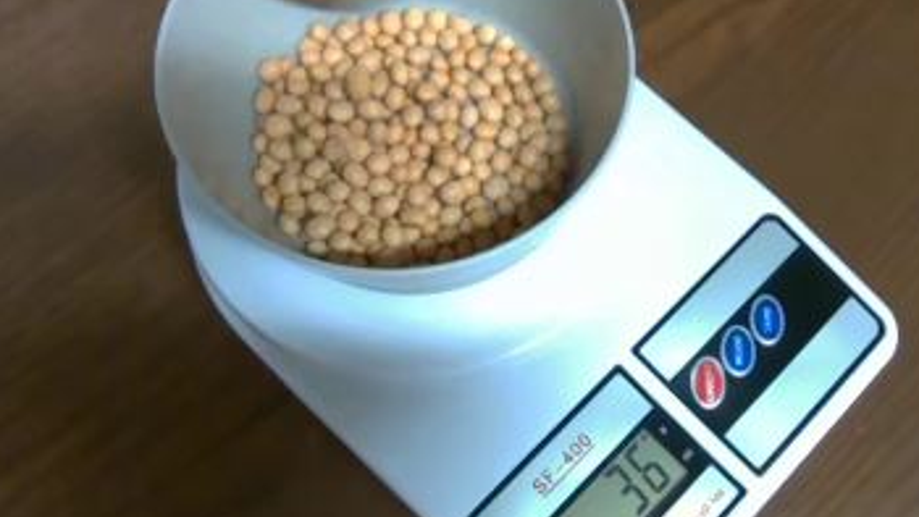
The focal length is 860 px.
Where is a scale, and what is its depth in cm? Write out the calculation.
Location: (586, 402)
Edges: (356, 453), (686, 123)
Span in pixels = √((686 − 356)² + (453 − 123)²) = 467 px
Real span ≈ 15.1 cm
Depth = focal length × real span / span in pixels = 860 × 15.1 / 467 = 27.8 cm
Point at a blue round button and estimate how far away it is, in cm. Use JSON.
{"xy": [768, 318], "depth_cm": 27.3}
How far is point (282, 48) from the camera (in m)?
0.25
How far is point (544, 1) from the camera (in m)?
0.25
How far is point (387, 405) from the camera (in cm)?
24.9
